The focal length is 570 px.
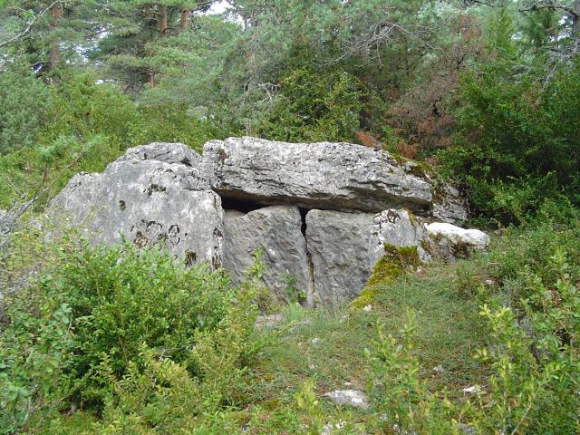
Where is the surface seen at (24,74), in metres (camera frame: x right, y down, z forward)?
(-7.26, -3.90, 15.59)

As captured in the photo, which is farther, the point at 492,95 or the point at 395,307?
the point at 492,95

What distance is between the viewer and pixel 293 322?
13.9ft

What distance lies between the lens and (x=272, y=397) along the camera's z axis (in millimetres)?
3912

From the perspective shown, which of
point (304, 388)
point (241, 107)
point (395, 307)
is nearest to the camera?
point (304, 388)

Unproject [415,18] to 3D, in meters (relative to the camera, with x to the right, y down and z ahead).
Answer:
(2.32, -3.68, 10.58)

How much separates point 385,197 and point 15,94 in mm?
9653

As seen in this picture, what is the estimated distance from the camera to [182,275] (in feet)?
14.4

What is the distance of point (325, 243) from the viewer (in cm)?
791

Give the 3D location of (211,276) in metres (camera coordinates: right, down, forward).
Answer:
(-0.64, 0.48, 4.66)

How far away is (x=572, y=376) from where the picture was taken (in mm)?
2438

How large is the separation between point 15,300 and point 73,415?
85 centimetres

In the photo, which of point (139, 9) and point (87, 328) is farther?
point (139, 9)

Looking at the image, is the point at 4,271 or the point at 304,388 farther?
the point at 4,271

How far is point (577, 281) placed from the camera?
485 centimetres

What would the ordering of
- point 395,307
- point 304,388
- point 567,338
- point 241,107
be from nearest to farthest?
point 304,388, point 567,338, point 395,307, point 241,107

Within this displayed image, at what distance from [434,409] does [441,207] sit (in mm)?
5929

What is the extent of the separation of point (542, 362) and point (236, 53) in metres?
10.2

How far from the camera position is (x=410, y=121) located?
1026 cm

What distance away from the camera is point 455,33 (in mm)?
11273

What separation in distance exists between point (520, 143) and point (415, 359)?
668 cm

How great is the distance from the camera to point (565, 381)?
248cm

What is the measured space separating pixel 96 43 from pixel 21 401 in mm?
21032
